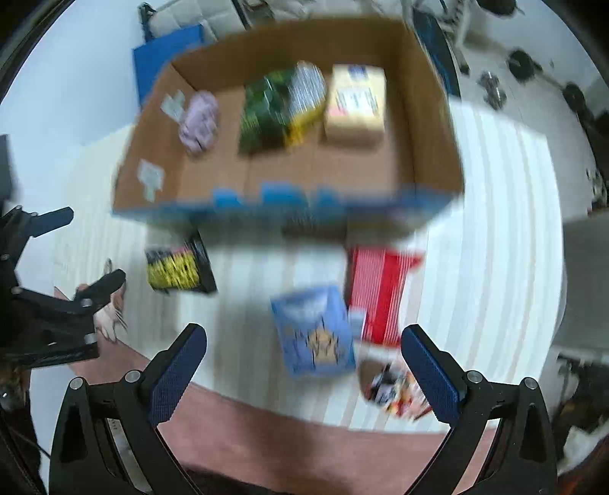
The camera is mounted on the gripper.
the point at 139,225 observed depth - 31.3cm
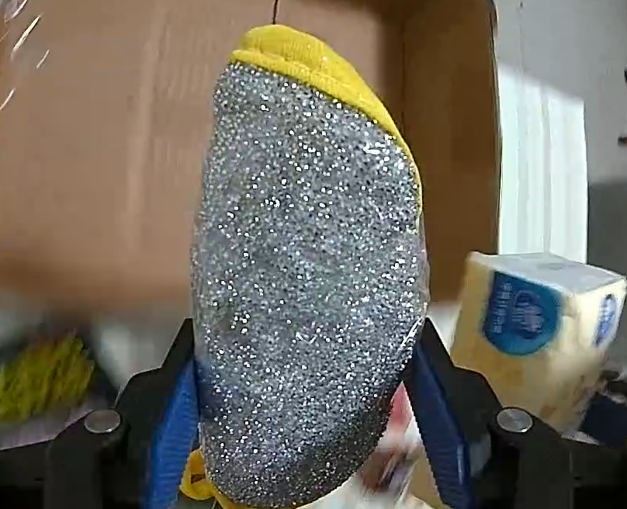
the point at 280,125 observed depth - 9.9cm
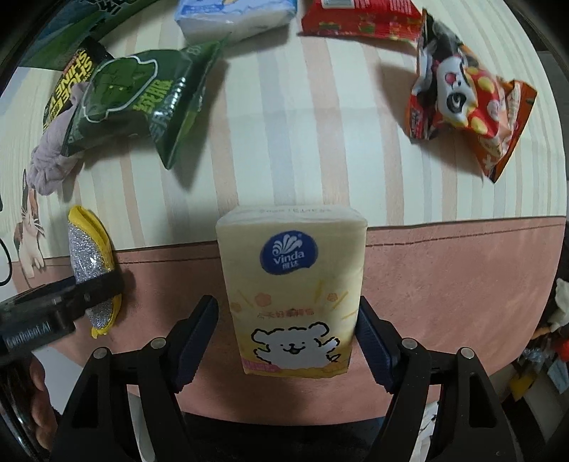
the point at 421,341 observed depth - 14.9cm
